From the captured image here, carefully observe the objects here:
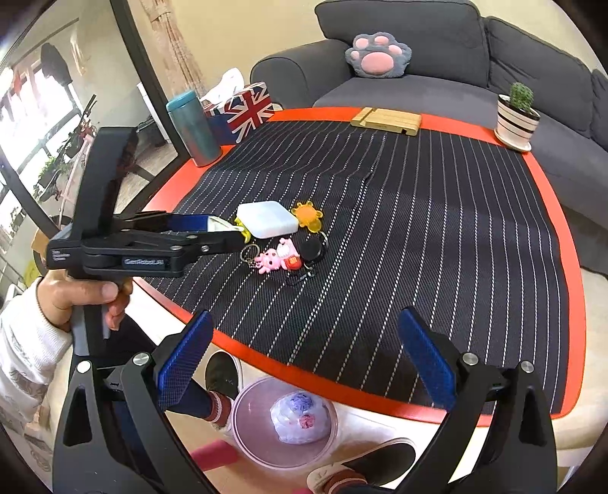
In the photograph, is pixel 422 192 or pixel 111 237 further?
pixel 422 192

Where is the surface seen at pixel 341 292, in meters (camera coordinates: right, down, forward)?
(0.035, 0.041, 0.207)

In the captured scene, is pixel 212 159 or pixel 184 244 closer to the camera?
pixel 184 244

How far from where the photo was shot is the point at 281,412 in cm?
49.4

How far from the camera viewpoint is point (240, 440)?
0.331 m

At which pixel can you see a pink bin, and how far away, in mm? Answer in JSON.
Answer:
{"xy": [247, 429], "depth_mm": 377}

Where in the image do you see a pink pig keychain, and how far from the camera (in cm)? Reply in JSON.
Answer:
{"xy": [276, 258], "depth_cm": 22.9}

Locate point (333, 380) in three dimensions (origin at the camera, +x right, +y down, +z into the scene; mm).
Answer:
(23, 104, 160)

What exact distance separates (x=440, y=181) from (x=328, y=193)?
0.153 m

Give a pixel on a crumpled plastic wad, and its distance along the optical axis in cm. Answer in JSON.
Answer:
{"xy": [300, 418], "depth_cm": 47.7}

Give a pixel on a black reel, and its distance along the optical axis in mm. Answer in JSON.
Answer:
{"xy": [311, 249], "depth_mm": 234}

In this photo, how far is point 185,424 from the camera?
52.5 cm

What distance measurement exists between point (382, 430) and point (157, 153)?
280.9 centimetres

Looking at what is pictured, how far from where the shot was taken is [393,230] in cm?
23.5

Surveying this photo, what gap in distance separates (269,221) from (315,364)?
0.147 m

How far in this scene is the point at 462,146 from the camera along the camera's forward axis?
30.7cm

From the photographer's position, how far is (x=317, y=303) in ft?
0.675

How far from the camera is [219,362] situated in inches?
24.22

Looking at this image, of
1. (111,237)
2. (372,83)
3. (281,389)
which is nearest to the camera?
(111,237)

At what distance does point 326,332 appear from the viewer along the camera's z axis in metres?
0.187

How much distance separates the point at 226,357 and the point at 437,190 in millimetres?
681
